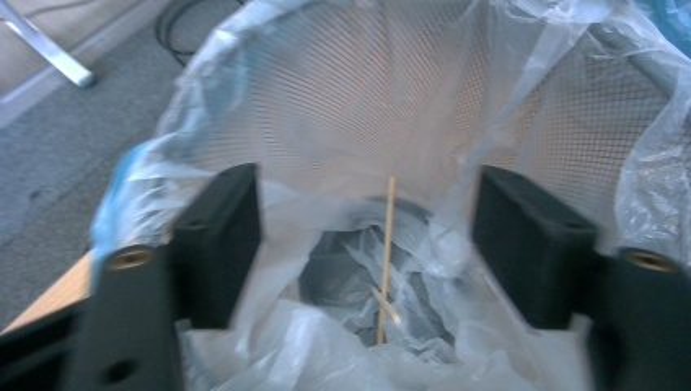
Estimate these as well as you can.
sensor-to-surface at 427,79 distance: 0.240 meters
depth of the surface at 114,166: 1.184 meters
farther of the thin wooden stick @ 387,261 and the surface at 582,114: the thin wooden stick @ 387,261
